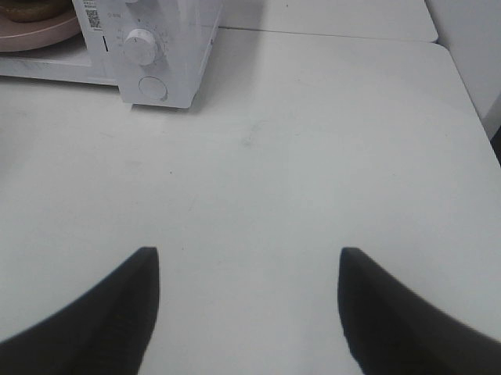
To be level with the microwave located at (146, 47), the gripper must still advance 36.3 cm.
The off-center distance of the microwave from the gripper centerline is 10.8 cm left.
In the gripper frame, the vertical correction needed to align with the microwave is 4.6 cm up.
